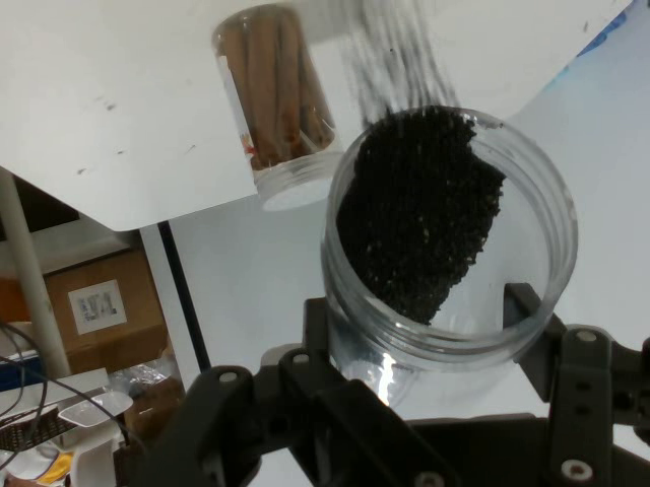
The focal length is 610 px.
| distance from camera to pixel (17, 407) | 91 centimeters. |
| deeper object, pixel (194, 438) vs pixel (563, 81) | Pixel (563, 81). |
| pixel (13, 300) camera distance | 118 centimeters. |
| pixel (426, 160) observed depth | 18 centimeters. |
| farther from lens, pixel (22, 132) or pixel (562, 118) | Pixel (562, 118). |
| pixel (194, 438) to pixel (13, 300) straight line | 121 centimeters. |
